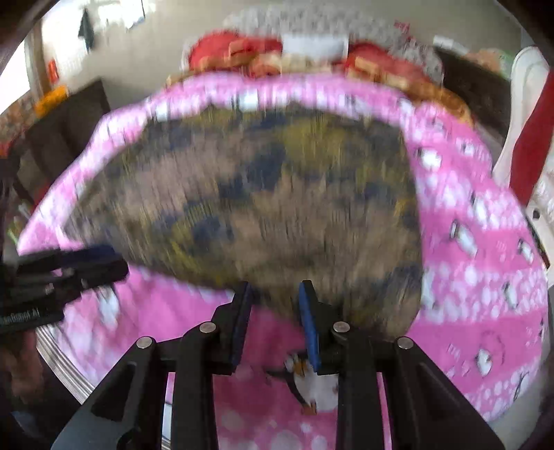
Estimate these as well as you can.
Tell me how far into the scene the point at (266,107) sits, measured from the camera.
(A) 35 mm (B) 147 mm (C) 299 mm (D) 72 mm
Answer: (C) 299 mm
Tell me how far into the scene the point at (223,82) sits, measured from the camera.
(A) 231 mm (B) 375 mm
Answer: (B) 375 mm
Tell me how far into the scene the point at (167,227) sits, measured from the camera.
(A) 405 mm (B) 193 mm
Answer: (B) 193 mm
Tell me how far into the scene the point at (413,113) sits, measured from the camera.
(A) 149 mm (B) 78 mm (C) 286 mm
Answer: (C) 286 mm
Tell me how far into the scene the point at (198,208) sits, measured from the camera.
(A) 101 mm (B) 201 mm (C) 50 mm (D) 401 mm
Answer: (B) 201 mm
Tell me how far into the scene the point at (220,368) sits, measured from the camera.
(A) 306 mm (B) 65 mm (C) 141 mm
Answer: (B) 65 mm
